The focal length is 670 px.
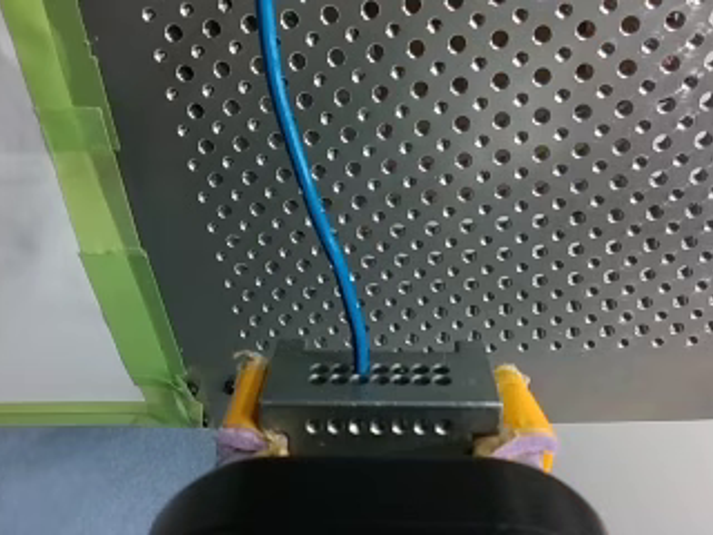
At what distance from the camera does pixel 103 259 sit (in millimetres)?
424

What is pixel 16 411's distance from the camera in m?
0.522

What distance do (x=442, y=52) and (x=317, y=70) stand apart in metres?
0.063

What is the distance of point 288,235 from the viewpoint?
0.398m

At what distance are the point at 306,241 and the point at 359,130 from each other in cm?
7.7

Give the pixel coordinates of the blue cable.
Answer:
[315,210]

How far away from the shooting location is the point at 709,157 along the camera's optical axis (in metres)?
0.342

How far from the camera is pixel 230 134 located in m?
0.368

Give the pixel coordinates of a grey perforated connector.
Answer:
(377, 377)

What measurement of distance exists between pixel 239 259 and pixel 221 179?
0.052 m

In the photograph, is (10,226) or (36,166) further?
(10,226)

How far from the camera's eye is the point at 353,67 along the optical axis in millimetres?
341

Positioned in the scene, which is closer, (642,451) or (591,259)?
(591,259)

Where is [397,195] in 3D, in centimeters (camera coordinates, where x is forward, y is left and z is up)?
(37.9, -2.3, 4.1)

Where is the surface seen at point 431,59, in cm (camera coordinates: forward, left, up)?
(33.4, -3.7, 10.3)

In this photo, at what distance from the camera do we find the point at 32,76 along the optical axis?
365 millimetres

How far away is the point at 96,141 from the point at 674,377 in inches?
14.74

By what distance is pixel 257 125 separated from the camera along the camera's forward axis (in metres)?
0.367

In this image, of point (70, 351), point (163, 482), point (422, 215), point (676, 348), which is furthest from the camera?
point (163, 482)
